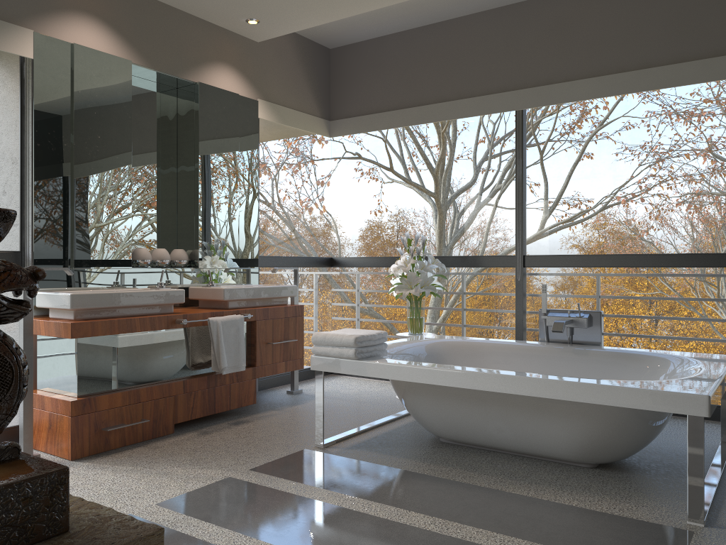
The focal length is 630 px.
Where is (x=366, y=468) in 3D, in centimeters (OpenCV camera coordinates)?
(2, 100, 310)

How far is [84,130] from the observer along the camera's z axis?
3.76 m

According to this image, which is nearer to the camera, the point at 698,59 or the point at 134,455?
the point at 134,455

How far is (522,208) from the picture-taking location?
4763 mm

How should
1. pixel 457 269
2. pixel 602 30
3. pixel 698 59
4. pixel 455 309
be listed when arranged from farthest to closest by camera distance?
pixel 457 269
pixel 455 309
pixel 602 30
pixel 698 59

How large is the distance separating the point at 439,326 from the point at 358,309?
7.69 metres

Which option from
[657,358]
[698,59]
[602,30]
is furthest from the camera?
[602,30]

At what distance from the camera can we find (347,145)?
28.1 ft

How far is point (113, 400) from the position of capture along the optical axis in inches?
134

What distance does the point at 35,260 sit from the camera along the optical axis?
3.53m

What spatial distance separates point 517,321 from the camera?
479 centimetres

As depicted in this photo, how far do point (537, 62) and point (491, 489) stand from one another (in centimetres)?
322

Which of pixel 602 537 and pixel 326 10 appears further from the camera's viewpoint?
pixel 326 10

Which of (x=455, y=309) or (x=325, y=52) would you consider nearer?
(x=325, y=52)

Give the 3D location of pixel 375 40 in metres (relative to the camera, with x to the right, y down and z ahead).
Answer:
(0.11, -1.98, 5.51)

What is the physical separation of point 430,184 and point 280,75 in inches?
109

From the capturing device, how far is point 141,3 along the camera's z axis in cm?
412

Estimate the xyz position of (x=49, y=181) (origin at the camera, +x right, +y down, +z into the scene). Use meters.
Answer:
(-1.79, -0.49, 3.60)

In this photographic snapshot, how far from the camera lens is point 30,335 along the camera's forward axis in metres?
3.23

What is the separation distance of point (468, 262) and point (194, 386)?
2341 millimetres

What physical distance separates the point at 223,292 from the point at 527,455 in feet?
7.04

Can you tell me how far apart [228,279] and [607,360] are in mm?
2699

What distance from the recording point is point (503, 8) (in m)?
4.84
